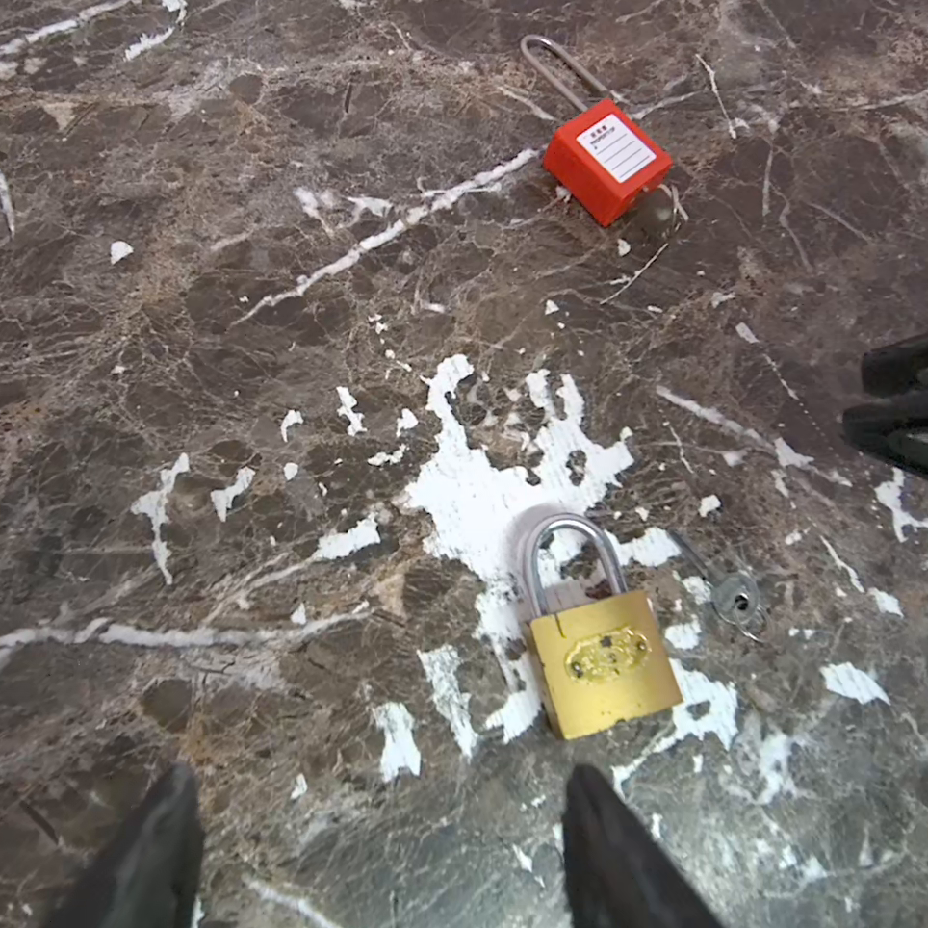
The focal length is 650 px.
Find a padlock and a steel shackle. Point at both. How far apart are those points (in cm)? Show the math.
Padlock: pixel (609, 680), depth ≈ 22.7 cm
Steel shackle: pixel (552, 523), depth ≈ 24.9 cm
Difference in the image plane ≈ 5.1 cm
Depth difference = 24.9 − 22.7 = 2.2 cm
Distance = √(difference in the image plane² + depth difference²) = √(5.1² + 2.2²) = 5.6 cm
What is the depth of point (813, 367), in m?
0.304
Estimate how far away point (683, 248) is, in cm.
31.7
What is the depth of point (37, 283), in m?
0.265
